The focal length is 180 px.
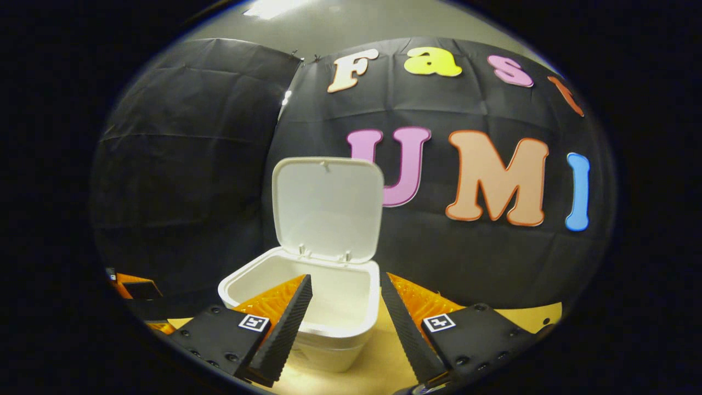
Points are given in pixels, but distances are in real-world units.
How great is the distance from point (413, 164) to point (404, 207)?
165mm

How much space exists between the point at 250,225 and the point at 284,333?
915mm

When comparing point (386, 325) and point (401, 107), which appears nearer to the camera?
point (386, 325)

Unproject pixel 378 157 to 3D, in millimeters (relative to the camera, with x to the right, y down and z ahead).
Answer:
(112, -231, 602)

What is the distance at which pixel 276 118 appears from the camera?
2.654 ft

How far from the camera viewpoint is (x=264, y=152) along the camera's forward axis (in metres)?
0.829

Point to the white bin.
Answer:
(307, 316)

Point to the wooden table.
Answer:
(384, 365)

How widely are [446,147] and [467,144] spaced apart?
0.075 metres

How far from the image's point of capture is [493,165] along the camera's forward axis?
39.2cm

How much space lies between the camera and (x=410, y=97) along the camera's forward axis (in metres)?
0.498

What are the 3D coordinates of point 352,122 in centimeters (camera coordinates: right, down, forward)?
(2.3, -40.5, 61.2)

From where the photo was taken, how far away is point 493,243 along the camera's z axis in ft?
1.385

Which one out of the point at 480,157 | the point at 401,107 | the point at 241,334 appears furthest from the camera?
the point at 401,107

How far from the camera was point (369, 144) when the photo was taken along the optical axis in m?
0.596

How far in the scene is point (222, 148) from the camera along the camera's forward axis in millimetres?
666

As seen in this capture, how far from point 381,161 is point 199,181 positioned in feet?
2.777

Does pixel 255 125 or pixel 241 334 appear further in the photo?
pixel 255 125

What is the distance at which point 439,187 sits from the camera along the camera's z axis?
517 millimetres
